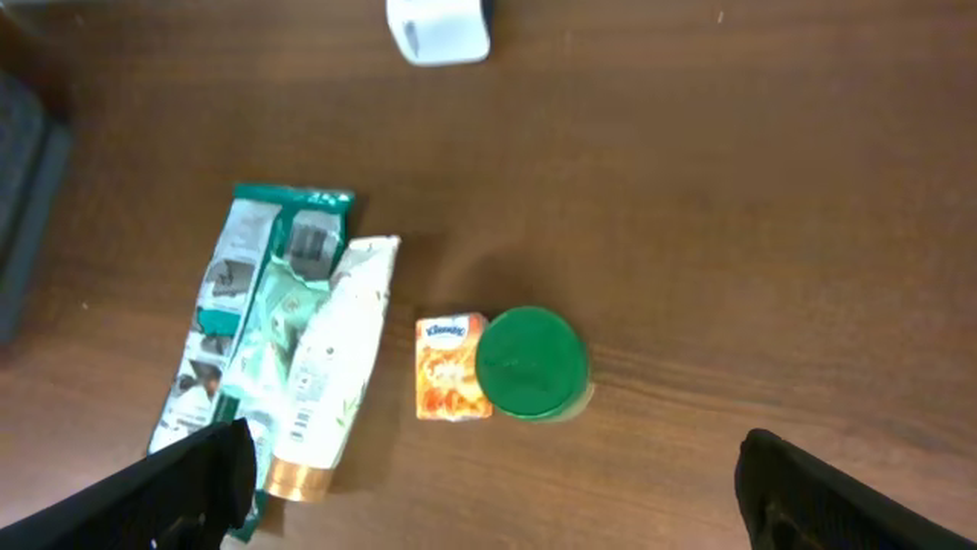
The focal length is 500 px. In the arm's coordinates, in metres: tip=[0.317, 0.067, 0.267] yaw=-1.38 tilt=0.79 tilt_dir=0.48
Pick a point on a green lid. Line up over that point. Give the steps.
Green lid: pixel (530, 356)
Where the gripper would land: (595, 445)
Offset right in the image ≈ -0.028 m
Offset up in the image ≈ 0.050 m
Image right, in the arm's axes = (cos(yaw), sin(yaw)) = (cos(-1.38), sin(-1.38)) = (0.190, -0.982)
Image up, in the arm's axes = (-sin(yaw), cos(yaw)) = (0.982, 0.190)
Move = offset right * image right + offset up * image up = -0.028 * (0.190, -0.982) + 0.050 * (0.982, 0.190) = (0.044, 0.037) m
New position = tip + move = (0.317, 0.067) + (0.044, 0.037) = (0.361, 0.104) m
Distance to move = sqrt(0.044^2 + 0.037^2) = 0.057 m
Already lined up (within 0.02 m)? 0.057 >= 0.02, so no
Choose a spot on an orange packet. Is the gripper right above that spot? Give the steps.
Orange packet: pixel (452, 399)
Where the gripper would land: (595, 445)
Offset right in the image ≈ -0.098 m
Offset up in the image ≈ 0.031 m
Image right, in the arm's axes = (cos(yaw), sin(yaw)) = (cos(-1.38), sin(-1.38)) = (0.190, -0.982)
Image up, in the arm's axes = (-sin(yaw), cos(yaw)) = (0.982, 0.190)
Move = offset right * image right + offset up * image up = -0.098 * (0.190, -0.982) + 0.031 * (0.982, 0.190) = (0.012, 0.102) m
New position = tip + move = (0.317, 0.067) + (0.012, 0.102) = (0.329, 0.169) m
Distance to move = sqrt(0.012^2 + 0.102^2) = 0.103 m
Lined up (within 0.02 m)? 0.103 >= 0.02, so no
